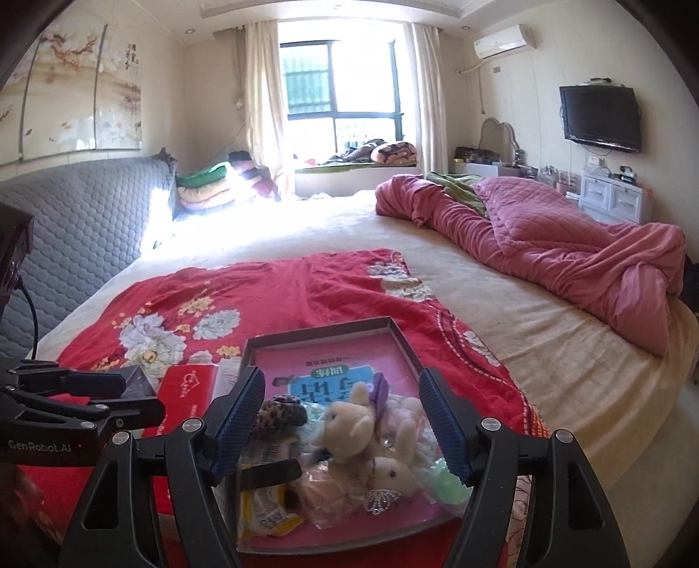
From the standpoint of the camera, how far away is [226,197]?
175.5 cm

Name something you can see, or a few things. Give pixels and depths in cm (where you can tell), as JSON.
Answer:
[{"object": "shallow dark tray", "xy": [318, 332], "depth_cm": 40.5}, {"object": "grey headboard", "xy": [78, 209]}, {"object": "TV", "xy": [601, 117]}, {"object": "yellow packet", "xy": [266, 511], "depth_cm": 15.9}, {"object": "pink quilt", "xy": [545, 244], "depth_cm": 53.5}, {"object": "leopard-print scrunchie", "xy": [279, 408], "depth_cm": 21.7}]

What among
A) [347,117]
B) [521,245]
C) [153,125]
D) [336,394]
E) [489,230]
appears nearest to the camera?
[336,394]

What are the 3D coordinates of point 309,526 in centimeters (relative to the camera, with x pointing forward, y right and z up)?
(17.3, -3.0, -19.9)

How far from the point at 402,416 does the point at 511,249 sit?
1.806 feet

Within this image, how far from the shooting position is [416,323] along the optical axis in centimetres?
43.0

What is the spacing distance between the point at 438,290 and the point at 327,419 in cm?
41.6

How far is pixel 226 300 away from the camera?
57.9 centimetres

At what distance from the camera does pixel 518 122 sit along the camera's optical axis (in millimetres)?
1922

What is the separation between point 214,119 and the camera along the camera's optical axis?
218.3 cm

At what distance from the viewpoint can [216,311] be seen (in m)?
0.540

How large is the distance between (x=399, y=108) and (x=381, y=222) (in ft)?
10.345

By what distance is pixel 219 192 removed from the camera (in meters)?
1.722

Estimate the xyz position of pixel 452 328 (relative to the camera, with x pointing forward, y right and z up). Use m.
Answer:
(0.393, 0.167, -0.046)

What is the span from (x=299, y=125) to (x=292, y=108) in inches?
11.00

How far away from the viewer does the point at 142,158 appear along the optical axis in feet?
4.201

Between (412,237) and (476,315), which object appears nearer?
(476,315)

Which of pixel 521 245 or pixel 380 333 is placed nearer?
pixel 380 333
